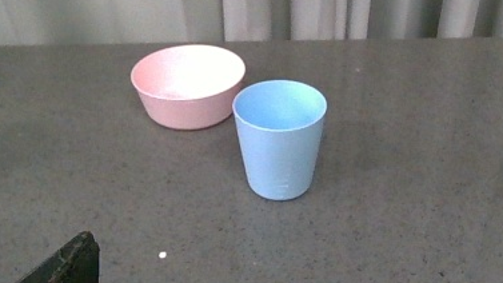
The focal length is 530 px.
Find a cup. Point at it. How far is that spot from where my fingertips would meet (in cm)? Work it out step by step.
Where the fingertips would meet: at (314, 244), depth ≈ 10.0 cm
Cup: at (279, 115), depth ≈ 47.4 cm
Ahead = object depth - fingertip depth = 47.4 - 10.0 = 37.4 cm
Right of the fingertips ≈ -0.2 cm
Down from the fingertips ≈ -3.1 cm
Total distance = sqrt(ahead^2 + right^2 + down^2) = sqrt(37.4^2 + (-0.2)^2 + (-3.1)^2) = 37.5 cm
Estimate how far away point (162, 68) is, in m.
0.598
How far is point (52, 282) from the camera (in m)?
0.082
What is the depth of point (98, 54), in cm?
69.4
